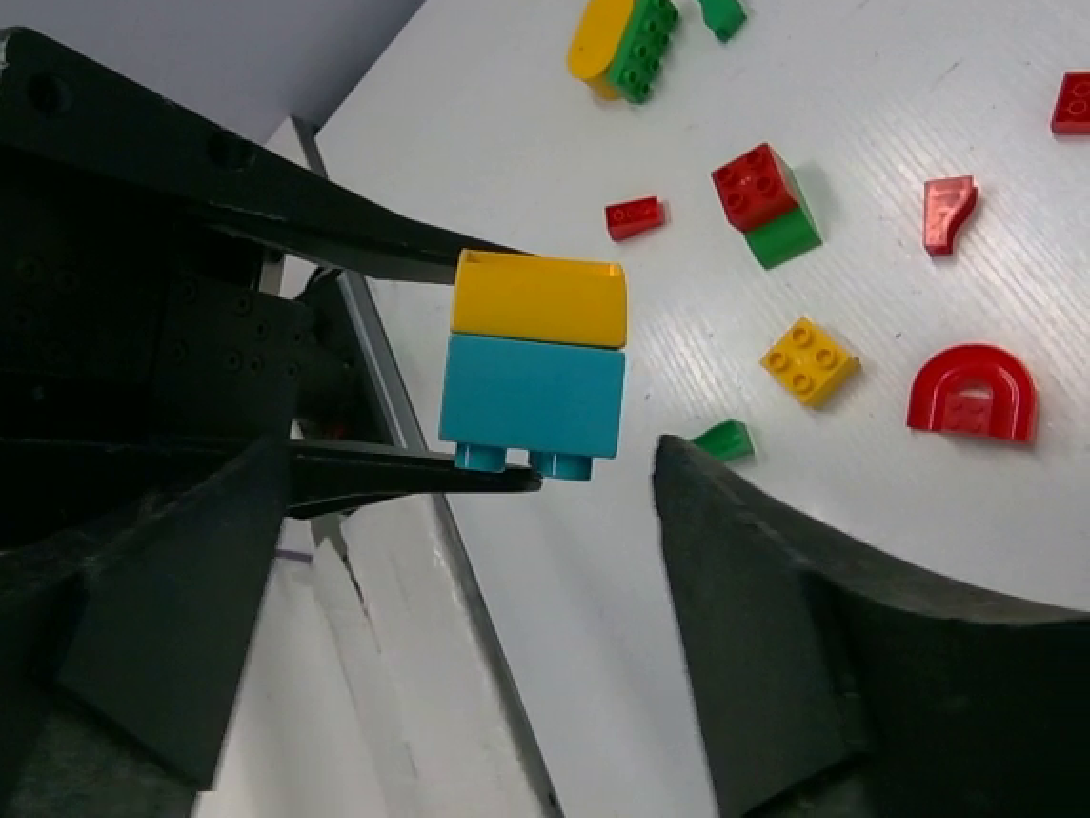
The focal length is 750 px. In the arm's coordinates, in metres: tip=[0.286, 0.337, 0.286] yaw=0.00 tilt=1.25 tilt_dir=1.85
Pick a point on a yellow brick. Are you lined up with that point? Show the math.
Yellow brick: pixel (528, 298)
Where the gripper would land if lowered straight down: (859, 515)
Offset right in the image ≈ 0.019 m, ignoring height (the point only appears left of the landing spot because of the viewpoint)
Offset up in the image ≈ 0.026 m
Image right, in the arm's axes = (cos(yaw), sin(yaw)) = (cos(0.00), sin(0.00)) = (1.000, 0.000)
Image up, in the arm's axes = (-sin(yaw), cos(yaw)) = (0.000, 1.000)
Move = offset right × image right + offset up × image up = 0.019 × (1.000, 0.000) + 0.026 × (0.000, 1.000) = (0.019, 0.026) m
Target = tip + move = (0.286, 0.337) + (0.019, 0.026) = (0.305, 0.363) m
Distance to move = √(0.019² + 0.026²) = 0.032 m
Lined up (within 0.02 m)? 0.032 ≥ 0.02, so no
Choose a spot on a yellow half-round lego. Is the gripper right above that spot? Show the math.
Yellow half-round lego: pixel (608, 8)
Where the gripper would land if lowered straight down: (859, 515)
Offset right in the image ≈ -0.099 m
Offset up in the image ≈ 0.312 m
Image right, in the arm's axes = (cos(yaw), sin(yaw)) = (cos(0.00), sin(0.00)) = (1.000, 0.000)
Image up, in the arm's axes = (-sin(yaw), cos(yaw)) = (0.000, 1.000)
Move = offset right × image right + offset up × image up = -0.099 × (1.000, 0.000) + 0.312 × (0.000, 1.000) = (-0.099, 0.312) m
Target = tip + move = (0.286, 0.337) + (-0.099, 0.312) = (0.187, 0.649) m
Distance to move = √((-0.099)² + 0.312²) = 0.327 m
Lined up (within 0.02 m)? 0.327 ≥ 0.02, so no
